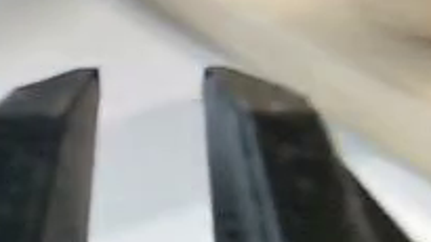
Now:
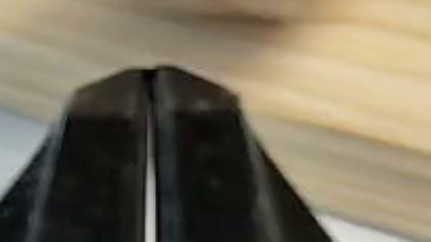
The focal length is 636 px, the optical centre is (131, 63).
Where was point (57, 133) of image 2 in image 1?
on the gripper
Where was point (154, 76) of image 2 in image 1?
on the gripper
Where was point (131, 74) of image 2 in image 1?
on the gripper
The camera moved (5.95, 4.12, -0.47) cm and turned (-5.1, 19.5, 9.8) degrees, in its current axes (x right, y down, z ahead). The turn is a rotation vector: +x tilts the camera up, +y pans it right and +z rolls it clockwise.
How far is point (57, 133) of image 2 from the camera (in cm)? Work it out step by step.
Match in image 1: it moves with the camera, so can't triangulate
Estimated depth ≈ 7.6 cm
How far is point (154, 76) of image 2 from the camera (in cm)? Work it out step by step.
Match in image 1: it moves with the camera, so can't triangulate
Estimated depth ≈ 8.8 cm
